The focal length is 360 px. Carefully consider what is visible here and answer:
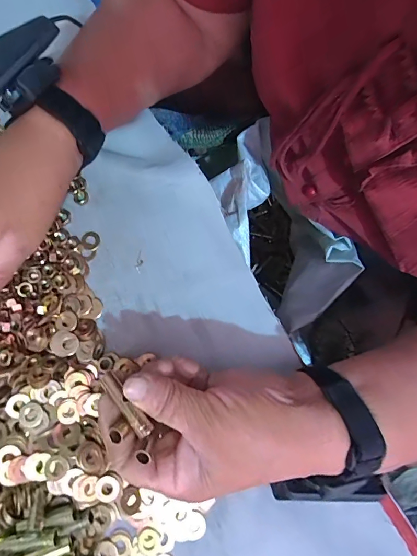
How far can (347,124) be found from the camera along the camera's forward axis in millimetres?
270

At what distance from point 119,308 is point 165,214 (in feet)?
0.289

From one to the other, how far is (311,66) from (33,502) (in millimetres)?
364

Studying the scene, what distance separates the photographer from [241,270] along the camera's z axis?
0.311 meters

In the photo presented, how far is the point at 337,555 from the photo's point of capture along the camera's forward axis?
0.275 metres

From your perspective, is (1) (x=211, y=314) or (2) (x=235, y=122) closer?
(1) (x=211, y=314)

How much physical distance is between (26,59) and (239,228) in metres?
0.229

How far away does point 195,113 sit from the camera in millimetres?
411

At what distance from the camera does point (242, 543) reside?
280 mm

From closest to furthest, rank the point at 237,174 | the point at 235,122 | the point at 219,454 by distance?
1. the point at 219,454
2. the point at 237,174
3. the point at 235,122

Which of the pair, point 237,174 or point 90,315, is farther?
point 237,174

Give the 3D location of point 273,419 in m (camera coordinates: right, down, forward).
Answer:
(0.036, 0.079, 0.220)

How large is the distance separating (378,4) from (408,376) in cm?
23.6

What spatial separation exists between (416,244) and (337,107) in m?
0.118

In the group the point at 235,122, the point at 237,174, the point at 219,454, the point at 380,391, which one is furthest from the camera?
the point at 235,122

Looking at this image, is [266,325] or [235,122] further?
[235,122]

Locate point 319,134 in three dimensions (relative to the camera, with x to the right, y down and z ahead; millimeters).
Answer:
(88, -115, 287)

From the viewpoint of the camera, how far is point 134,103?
30.8 centimetres

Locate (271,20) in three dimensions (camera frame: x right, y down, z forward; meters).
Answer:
(0.045, -0.183, 0.243)

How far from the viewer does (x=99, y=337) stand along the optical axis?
0.956 feet

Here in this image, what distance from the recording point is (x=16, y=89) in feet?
0.673

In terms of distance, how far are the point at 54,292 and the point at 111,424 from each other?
0.120 meters

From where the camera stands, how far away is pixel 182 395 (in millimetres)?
220
